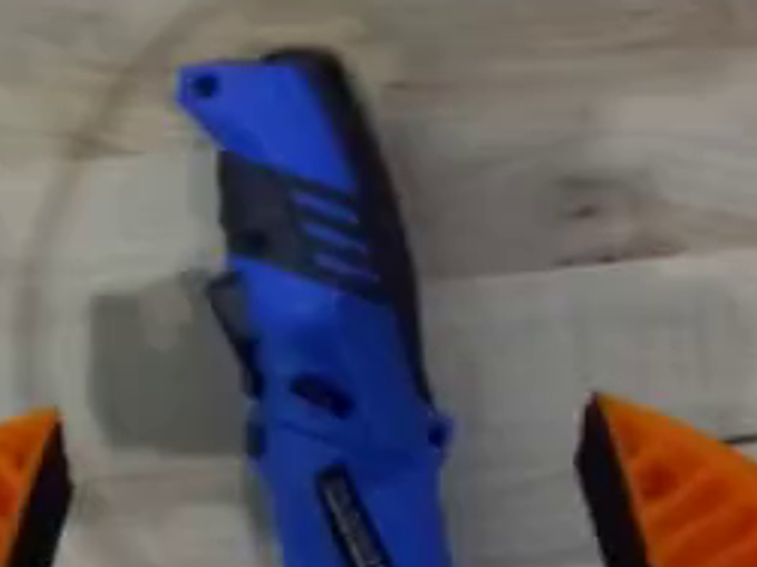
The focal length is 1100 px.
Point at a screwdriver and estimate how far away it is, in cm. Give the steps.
Position in the image: (330, 435)
Opposite edges: (252, 458), (443, 414)
Size in the image = sqrt((443 - 252)^2 + (458 - 414)^2) = 196 px
Actual size: about 5.3 cm
Distance = focal length * actual size / size in the image = 1100 * 5.3 / 196 = 29.7 cm
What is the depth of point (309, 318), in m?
0.285
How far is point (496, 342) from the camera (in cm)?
32.6
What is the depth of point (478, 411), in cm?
32.9
